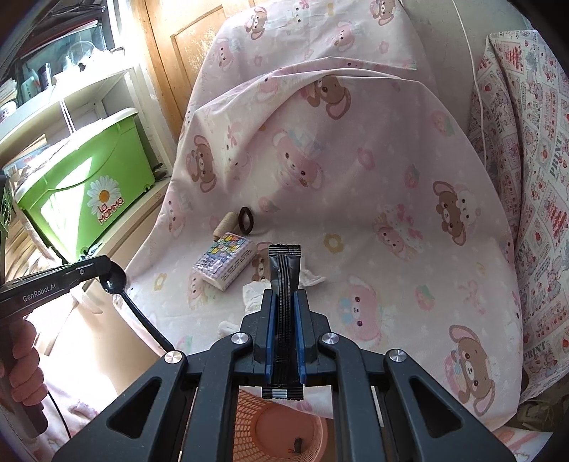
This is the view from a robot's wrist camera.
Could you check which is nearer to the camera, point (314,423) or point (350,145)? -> point (350,145)
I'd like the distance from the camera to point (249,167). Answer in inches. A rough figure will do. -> 12 inches
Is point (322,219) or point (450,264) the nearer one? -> point (450,264)
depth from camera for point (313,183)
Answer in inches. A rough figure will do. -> 11 inches
